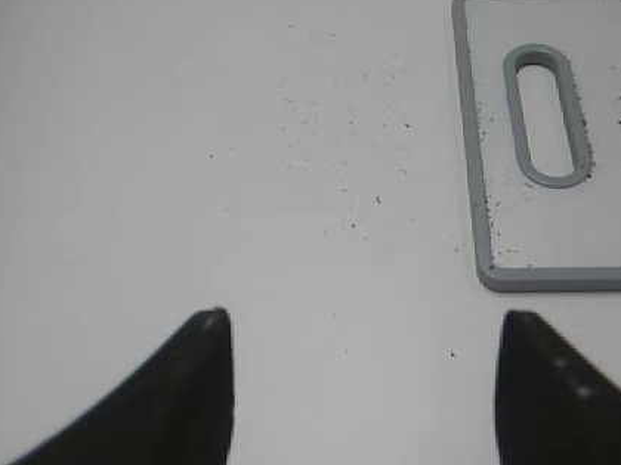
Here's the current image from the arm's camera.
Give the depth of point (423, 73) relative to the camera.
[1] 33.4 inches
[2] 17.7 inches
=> 2
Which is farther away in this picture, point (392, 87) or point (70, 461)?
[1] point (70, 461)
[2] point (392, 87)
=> 2
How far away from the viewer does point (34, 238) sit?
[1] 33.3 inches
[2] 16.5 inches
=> 2
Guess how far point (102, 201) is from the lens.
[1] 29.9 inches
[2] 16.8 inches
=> 2
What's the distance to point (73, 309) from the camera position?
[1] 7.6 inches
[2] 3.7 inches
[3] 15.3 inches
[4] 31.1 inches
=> 3
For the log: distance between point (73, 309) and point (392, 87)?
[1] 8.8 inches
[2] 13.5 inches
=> 1
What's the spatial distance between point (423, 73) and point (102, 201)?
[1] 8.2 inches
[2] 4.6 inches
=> 1
